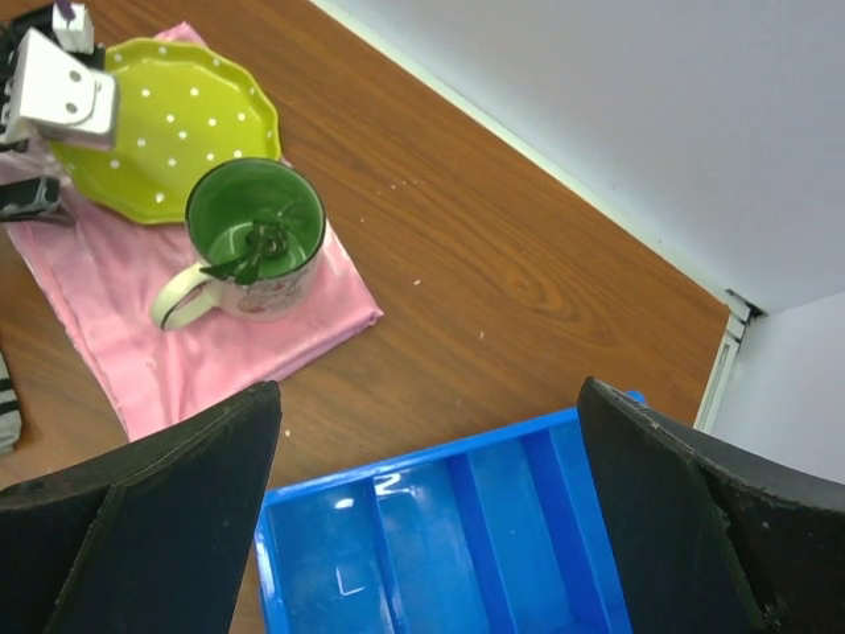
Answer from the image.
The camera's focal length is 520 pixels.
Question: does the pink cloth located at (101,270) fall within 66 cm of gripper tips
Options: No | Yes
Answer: Yes

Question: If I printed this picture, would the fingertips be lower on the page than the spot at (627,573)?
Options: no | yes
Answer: no

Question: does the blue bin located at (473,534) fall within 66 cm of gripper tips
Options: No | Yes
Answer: Yes

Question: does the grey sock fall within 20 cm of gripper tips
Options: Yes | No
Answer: No

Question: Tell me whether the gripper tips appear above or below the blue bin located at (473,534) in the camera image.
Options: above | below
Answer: above

